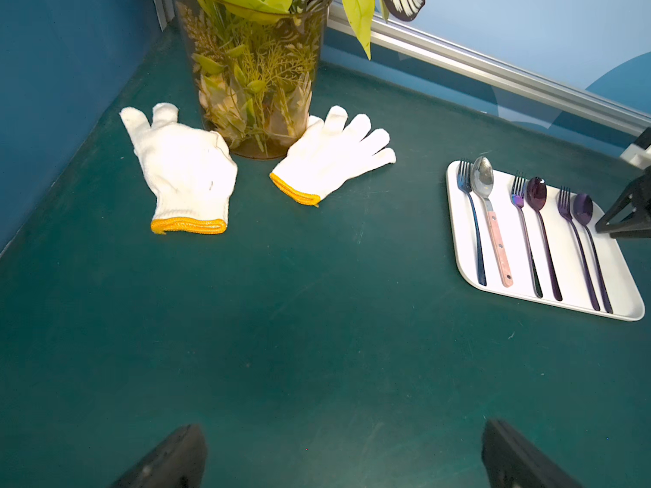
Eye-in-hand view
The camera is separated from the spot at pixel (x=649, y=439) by 11.9 in.
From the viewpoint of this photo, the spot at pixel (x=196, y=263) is 12.2 in away.
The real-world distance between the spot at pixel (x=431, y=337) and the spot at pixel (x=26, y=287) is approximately 15.3 in.
